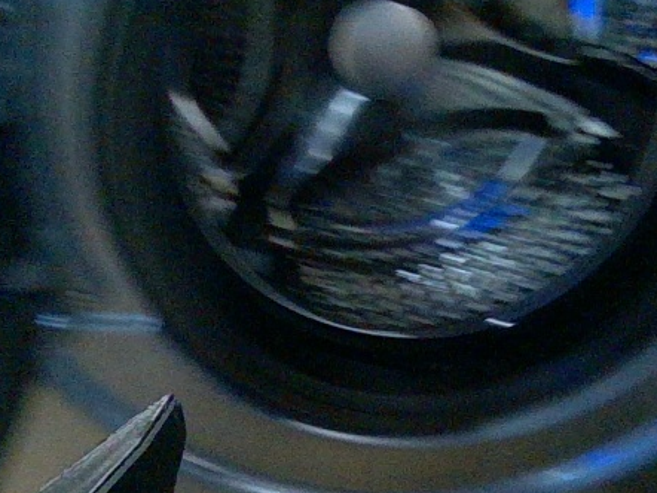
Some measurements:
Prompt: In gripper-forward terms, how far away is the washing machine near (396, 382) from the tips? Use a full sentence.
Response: Along the gripper's pointing direction, the washing machine near (396, 382) lies ahead of the fingertips by 27.7 cm.

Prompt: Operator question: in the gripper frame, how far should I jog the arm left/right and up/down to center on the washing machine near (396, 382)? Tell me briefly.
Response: Shift 1.4 cm right and 20.1 cm down.

